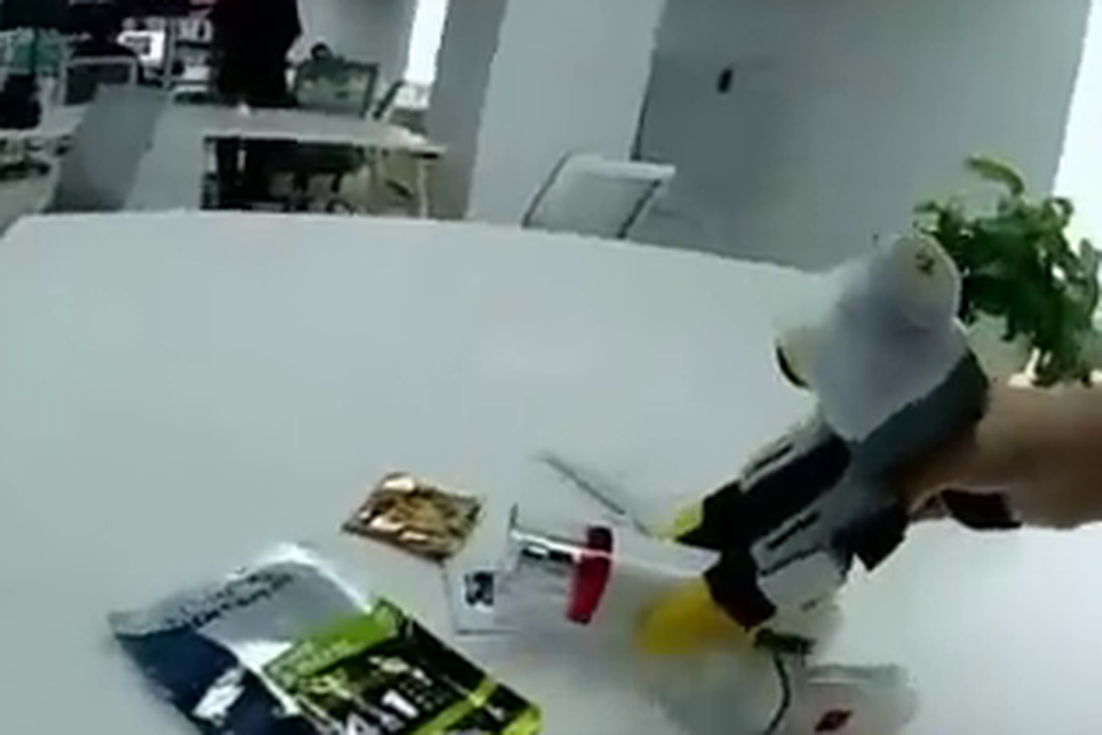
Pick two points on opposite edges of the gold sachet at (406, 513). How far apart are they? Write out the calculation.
True size ≈ 6.3 cm
Opposite edges: (366, 501), (469, 534)
Size in pixels = √((469 - 366)² + (534 - 501)²) = 108 px
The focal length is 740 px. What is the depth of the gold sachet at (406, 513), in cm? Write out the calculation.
Depth = focal length × true size / size in pixels = 740 × 6.3 / 108 = 43.2 cm
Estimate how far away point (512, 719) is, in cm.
29.4
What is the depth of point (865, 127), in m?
2.52
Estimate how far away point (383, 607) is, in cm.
34.1
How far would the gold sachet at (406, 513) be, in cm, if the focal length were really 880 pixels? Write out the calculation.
Depth = focal length × true size / size in pixels = 880 × 6.3 / 108 = 51.3 cm
